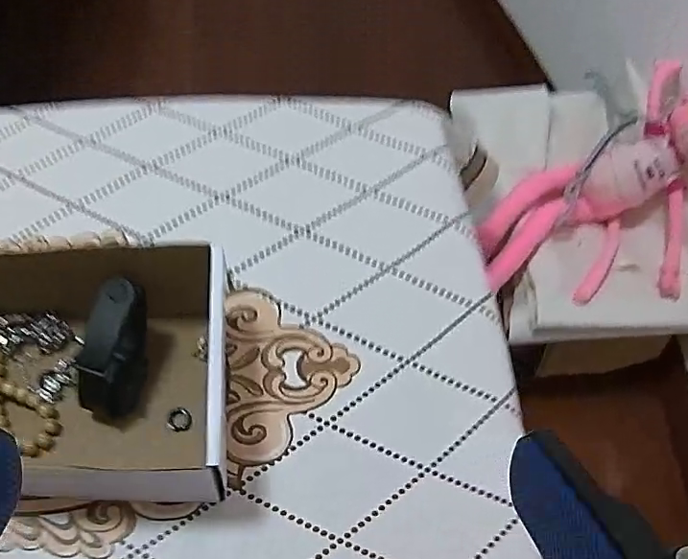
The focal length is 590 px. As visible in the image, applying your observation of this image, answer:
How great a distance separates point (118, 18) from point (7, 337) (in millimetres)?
1188

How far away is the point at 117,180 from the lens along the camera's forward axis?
1.318 ft

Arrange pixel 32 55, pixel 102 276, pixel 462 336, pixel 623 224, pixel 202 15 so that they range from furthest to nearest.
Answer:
pixel 202 15 > pixel 32 55 > pixel 623 224 > pixel 462 336 > pixel 102 276

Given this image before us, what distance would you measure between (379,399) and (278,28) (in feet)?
3.772

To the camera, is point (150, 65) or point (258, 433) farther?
point (150, 65)

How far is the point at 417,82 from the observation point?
1.218 metres

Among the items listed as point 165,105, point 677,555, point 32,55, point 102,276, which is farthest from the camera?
point 32,55

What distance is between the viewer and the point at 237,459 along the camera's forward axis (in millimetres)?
306

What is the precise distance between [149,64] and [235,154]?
88.0 centimetres

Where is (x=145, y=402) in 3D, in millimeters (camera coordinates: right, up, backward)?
(-110, -70, -314)

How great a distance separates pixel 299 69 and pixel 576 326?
31.89 inches

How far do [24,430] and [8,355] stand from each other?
2.01 inches

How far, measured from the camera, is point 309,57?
1223 mm

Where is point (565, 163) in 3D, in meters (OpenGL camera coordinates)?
(0.329, 0.166, -0.818)

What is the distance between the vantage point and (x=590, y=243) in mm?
770

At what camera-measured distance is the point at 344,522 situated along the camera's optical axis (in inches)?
11.61

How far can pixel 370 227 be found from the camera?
0.404 m

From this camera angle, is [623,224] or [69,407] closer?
[69,407]

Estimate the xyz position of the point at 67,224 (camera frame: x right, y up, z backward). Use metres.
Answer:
(-0.189, 0.037, -0.375)

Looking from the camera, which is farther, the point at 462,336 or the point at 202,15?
the point at 202,15

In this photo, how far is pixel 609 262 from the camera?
2.432ft

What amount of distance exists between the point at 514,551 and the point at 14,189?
41.2 centimetres

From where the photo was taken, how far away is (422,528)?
297 millimetres
